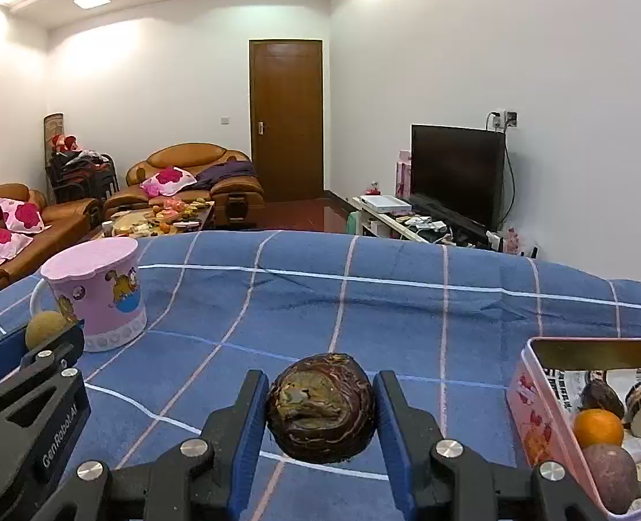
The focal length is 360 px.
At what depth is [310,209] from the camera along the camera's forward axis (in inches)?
160.55

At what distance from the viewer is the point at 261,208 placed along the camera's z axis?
329.2 centimetres

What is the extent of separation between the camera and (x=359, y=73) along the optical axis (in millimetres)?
3136

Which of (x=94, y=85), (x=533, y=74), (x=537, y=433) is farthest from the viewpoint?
(x=94, y=85)

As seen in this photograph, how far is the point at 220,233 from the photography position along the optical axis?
1.289ft

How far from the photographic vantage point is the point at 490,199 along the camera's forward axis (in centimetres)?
143.5

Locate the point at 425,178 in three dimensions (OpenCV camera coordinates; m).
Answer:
(0.600, -0.480, 1.949)

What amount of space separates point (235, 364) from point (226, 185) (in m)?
3.085

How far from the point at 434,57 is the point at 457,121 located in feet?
1.682

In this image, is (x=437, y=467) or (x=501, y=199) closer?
(x=437, y=467)

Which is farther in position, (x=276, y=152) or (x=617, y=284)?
(x=276, y=152)

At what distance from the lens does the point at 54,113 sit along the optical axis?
321.2cm

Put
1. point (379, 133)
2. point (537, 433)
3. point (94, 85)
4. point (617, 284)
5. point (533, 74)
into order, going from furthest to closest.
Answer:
point (94, 85)
point (379, 133)
point (533, 74)
point (617, 284)
point (537, 433)

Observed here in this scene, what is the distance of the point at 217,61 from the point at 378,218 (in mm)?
3093

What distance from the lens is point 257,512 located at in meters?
0.146

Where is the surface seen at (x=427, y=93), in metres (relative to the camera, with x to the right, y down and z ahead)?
(0.697, -1.107, 2.075)

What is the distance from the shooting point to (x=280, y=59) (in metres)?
3.838

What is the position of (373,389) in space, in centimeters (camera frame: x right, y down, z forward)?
(1.7, 4.2, 11.0)

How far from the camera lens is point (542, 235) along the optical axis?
51.48 inches

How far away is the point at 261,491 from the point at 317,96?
4.524 m

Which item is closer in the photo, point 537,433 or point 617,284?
point 537,433

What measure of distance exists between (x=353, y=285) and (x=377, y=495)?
0.619ft

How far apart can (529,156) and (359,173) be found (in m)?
2.208
